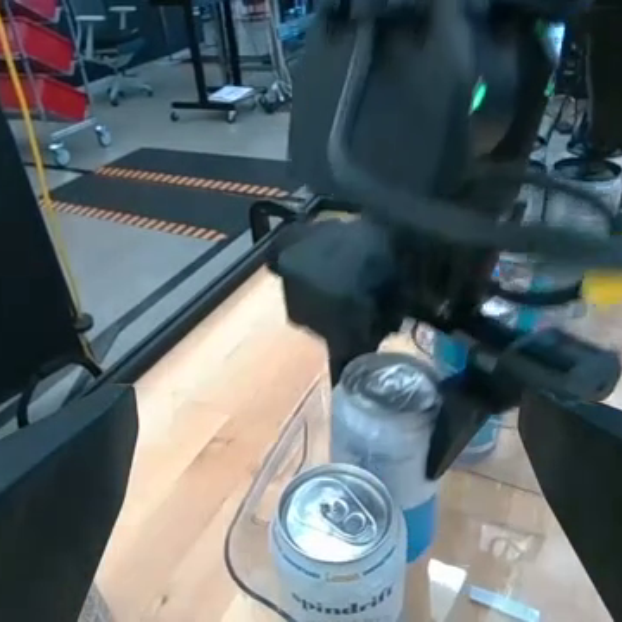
In the gripper's own frame, the can seen at (337,526)'s up/down displacement from the approach line is 11.9cm down.
To be level with the can seen at (337,526), the gripper must still advance 10.7cm.
In this image, the can seen at (337,526) sits on the gripper's right.
